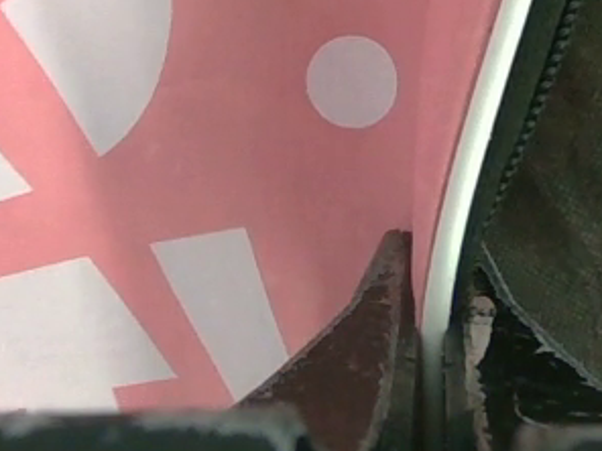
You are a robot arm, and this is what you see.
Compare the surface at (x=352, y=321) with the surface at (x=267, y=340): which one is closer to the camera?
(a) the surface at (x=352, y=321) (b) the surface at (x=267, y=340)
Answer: a
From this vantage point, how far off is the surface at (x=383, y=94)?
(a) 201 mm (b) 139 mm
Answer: a
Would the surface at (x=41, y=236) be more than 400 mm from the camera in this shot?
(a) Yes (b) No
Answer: b
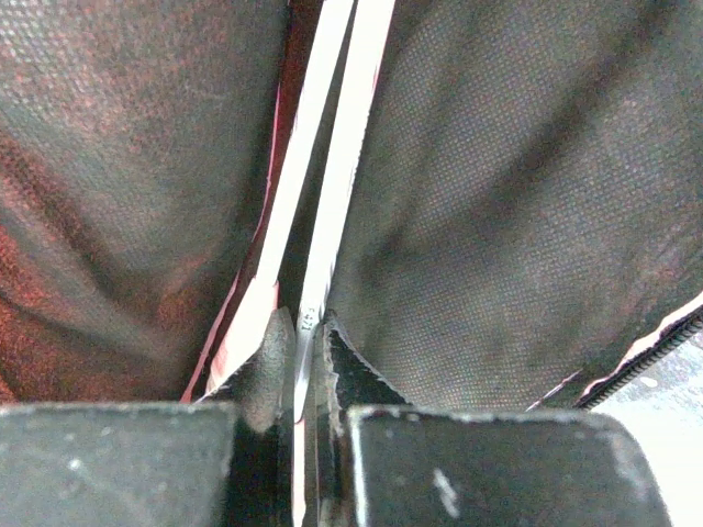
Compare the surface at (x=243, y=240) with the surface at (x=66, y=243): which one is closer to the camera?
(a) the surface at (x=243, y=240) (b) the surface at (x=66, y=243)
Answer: b
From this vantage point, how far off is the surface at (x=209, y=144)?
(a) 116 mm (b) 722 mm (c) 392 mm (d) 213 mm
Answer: a
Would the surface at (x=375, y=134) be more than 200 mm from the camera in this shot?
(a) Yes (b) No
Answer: b
